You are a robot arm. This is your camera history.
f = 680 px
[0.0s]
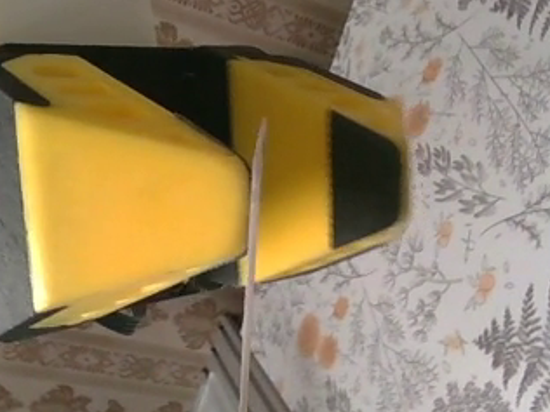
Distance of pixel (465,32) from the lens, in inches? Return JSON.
{"result_in": 20.1}
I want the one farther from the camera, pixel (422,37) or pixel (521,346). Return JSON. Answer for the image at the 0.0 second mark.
{"result": "pixel (422,37)"}
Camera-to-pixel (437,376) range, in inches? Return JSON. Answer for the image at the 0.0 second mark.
{"result_in": 17.5}
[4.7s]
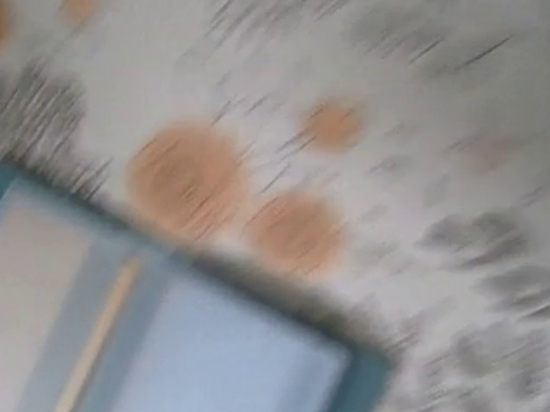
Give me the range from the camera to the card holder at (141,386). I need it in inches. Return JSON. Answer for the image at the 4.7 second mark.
{"result_in": 8.6}
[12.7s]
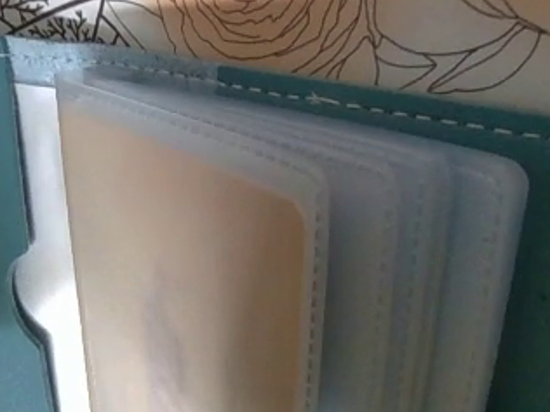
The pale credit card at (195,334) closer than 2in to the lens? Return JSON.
{"result": false}
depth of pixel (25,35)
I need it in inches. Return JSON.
{"result_in": 4.8}
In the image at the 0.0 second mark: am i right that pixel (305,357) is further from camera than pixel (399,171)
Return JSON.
{"result": true}
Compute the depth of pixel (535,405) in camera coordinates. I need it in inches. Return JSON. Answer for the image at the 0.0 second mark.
{"result_in": 14.5}
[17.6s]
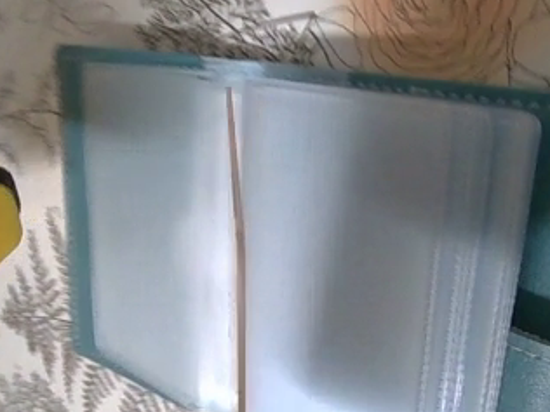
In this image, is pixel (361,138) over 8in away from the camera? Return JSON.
{"result": false}
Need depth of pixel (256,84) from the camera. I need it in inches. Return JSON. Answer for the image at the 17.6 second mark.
{"result_in": 6.3}
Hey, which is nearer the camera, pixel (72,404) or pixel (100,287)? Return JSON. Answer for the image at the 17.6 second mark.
{"result": "pixel (100,287)"}
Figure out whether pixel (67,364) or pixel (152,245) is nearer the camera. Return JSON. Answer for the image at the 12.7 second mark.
{"result": "pixel (152,245)"}
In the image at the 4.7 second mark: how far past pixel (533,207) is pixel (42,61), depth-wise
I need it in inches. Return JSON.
{"result_in": 1.5}
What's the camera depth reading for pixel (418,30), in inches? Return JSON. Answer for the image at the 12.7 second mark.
{"result_in": 3.4}
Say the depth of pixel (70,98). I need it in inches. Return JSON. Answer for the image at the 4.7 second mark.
{"result_in": 9.7}
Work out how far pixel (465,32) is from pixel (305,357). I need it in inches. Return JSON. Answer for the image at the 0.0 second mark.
{"result_in": 11.8}
